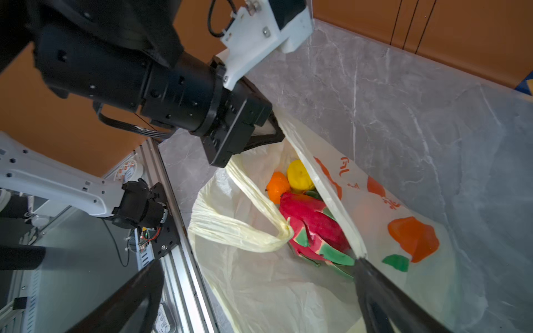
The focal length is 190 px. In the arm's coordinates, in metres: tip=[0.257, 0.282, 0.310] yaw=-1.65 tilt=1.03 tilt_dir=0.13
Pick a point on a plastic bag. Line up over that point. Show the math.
Plastic bag: pixel (274, 294)
Where the gripper would land: (311, 274)
Gap right in the picture: about -0.040 m
Gap up in the picture: about -0.022 m
Picture right, in the arm's axes = (cos(yaw), sin(yaw)) = (cos(-1.65), sin(-1.65)) = (-0.079, -0.997)
Picture up, in the arm's axes = (-sin(yaw), cos(yaw)) = (0.997, -0.079)
Move = gap right * picture right + gap up * picture up = -0.040 * (-0.079, -0.997) + (-0.022) * (0.997, -0.079) = (-0.019, 0.042) m
New position = tip + move = (0.257, 0.282) + (-0.019, 0.042) = (0.238, 0.324) m
Distance to move = sqrt((-0.019)^2 + 0.042^2) = 0.046 m
Lined up to begin with (within 0.02 m)? 0.046 >= 0.02, so no
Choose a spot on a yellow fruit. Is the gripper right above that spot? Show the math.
Yellow fruit: pixel (300, 182)
Where the gripper would land: (311, 274)
Gap right in the picture: about 0.006 m, after correcting for the viewing angle (in raw pixels, the point is left of the landing spot)
Gap up in the picture: about 0.143 m
Picture right, in the arm's axes = (cos(yaw), sin(yaw)) = (cos(-1.65), sin(-1.65)) = (-0.079, -0.997)
Picture up, in the arm's axes = (-sin(yaw), cos(yaw)) = (0.997, -0.079)
Move = gap right * picture right + gap up * picture up = 0.006 * (-0.079, -0.997) + 0.143 * (0.997, -0.079) = (0.142, -0.017) m
New position = tip + move = (0.257, 0.282) + (0.142, -0.017) = (0.399, 0.265) m
Distance to move = sqrt(0.142^2 + (-0.017)^2) = 0.143 m
Lined up (within 0.02 m)? 0.143 >= 0.02, so no
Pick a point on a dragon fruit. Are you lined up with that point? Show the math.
Dragon fruit: pixel (319, 242)
Where the gripper would land: (311, 274)
Gap right in the picture: about 0.025 m
Gap up in the picture: about 0.036 m
Picture right, in the arm's axes = (cos(yaw), sin(yaw)) = (cos(-1.65), sin(-1.65)) = (-0.079, -0.997)
Picture up, in the arm's axes = (-sin(yaw), cos(yaw)) = (0.997, -0.079)
Move = gap right * picture right + gap up * picture up = 0.025 * (-0.079, -0.997) + 0.036 * (0.997, -0.079) = (0.034, -0.028) m
New position = tip + move = (0.257, 0.282) + (0.034, -0.028) = (0.291, 0.254) m
Distance to move = sqrt(0.034^2 + (-0.028)^2) = 0.044 m
Lined up (within 0.02 m)? 0.044 >= 0.02, so no
